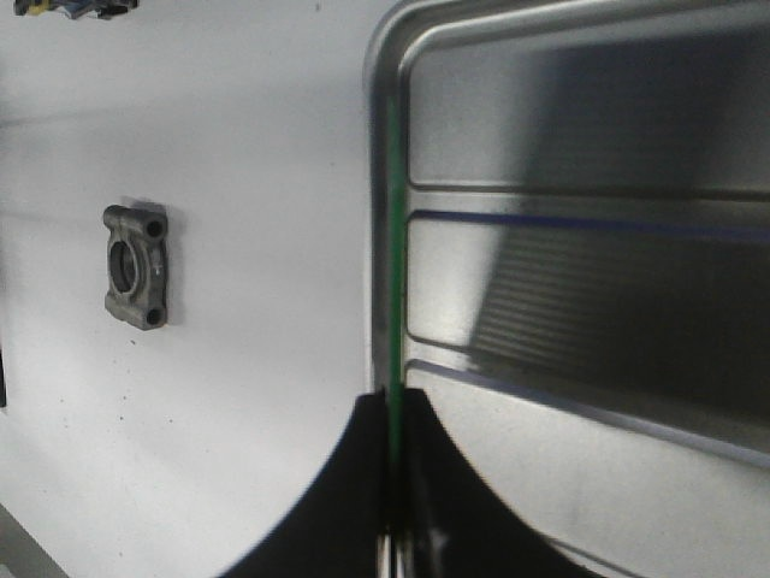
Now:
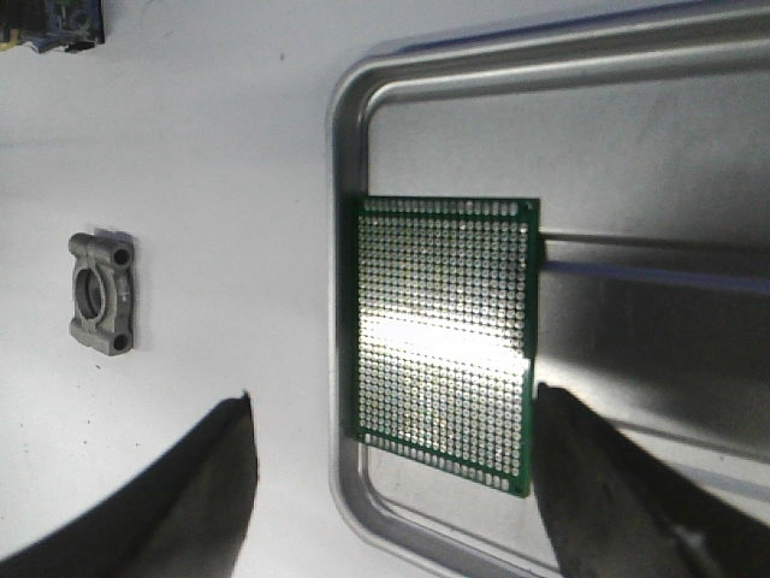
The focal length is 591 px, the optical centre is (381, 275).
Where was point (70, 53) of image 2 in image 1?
[102, 18]
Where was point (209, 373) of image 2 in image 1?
[242, 349]
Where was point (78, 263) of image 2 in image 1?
[112, 235]
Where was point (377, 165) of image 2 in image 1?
[417, 120]
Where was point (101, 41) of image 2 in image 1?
[134, 5]
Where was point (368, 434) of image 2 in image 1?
hidden
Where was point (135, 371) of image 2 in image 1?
[169, 346]
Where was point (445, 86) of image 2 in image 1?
[497, 27]
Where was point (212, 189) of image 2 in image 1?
[244, 156]
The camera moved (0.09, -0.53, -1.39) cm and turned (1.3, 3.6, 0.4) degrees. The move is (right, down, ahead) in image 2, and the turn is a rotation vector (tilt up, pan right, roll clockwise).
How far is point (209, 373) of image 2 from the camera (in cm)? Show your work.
In image 1: (242, 349)
Lens distortion: small
Corrected for the turn = (242, 349) rotated by (-1.3, -3.6, -0.4) degrees = (202, 365)
Shift in y = 365 - 373 = -8 px, too small to triangulate
Depth by eye ≈ 24.7 cm
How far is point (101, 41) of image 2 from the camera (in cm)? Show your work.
In image 1: (134, 5)
Lens distortion: small
Corrected for the turn = (134, 5) rotated by (-1.3, -3.6, -0.4) degrees = (90, 15)
Shift in y = 15 - 41 = -26 px
Pixels from centre = 15 - 275 = -260 px
Depth = (focal length * move down - pixels from centre * move ahead) / shift = (591 * (-0.53) - (-260) * (-1.39)) / (-26) = (-313.23 - 361.4) / (-26) = -674.63 / (-26) = 25.9 cm
